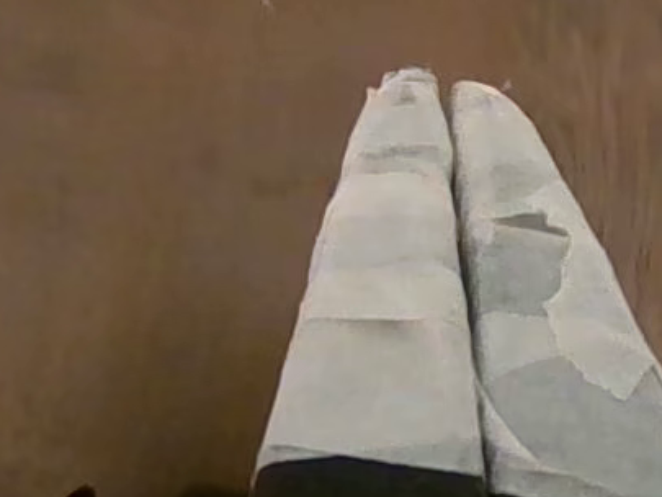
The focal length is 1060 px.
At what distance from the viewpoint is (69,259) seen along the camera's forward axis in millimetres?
985

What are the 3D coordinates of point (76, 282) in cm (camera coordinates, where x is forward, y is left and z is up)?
(98.3, 23.7, -2.9)

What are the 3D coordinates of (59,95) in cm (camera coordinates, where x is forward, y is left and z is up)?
(97.7, 25.4, 14.4)

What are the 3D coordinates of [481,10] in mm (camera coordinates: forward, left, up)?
(849, -123, 196)

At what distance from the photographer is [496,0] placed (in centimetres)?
84.4

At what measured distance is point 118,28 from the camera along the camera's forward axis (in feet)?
3.129

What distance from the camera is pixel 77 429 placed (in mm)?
990

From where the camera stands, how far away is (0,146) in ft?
3.290

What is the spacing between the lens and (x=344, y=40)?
0.886 metres

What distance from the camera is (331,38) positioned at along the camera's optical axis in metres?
0.890

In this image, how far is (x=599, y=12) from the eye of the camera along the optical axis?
0.821m

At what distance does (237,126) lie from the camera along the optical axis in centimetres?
92.2
